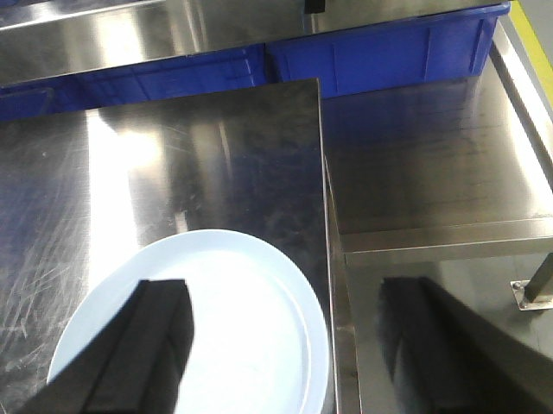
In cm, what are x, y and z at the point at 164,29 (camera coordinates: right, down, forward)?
(-10.4, -14.9, 40.0)

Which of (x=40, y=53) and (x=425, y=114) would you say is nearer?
(x=40, y=53)

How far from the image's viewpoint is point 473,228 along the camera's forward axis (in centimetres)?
74.5

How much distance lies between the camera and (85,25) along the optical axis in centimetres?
39.5

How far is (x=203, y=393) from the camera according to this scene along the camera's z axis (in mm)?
276

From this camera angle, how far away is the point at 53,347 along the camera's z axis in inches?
12.25

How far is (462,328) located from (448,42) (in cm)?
94.9

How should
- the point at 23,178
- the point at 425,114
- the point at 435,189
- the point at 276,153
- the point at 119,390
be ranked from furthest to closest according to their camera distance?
the point at 425,114 → the point at 435,189 → the point at 23,178 → the point at 276,153 → the point at 119,390

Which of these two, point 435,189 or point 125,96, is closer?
point 435,189

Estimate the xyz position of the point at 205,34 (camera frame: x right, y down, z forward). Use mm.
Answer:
(-67, -146, 405)

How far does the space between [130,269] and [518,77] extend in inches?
36.85

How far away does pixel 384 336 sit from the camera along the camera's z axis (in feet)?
0.34

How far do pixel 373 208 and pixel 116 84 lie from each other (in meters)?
0.60

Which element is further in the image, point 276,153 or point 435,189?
point 435,189

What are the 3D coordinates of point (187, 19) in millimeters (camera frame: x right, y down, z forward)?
(-81, -155, 393)

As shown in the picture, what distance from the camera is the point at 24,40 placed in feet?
1.33

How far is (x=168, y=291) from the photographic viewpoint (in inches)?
4.05

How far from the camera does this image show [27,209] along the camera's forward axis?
0.40 metres

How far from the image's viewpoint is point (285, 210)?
34.7 centimetres

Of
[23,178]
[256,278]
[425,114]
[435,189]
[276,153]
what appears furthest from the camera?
[425,114]

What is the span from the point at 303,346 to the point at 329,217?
4.44 inches

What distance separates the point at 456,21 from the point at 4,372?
914 mm

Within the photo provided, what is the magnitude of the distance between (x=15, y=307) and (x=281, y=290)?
0.692 feet
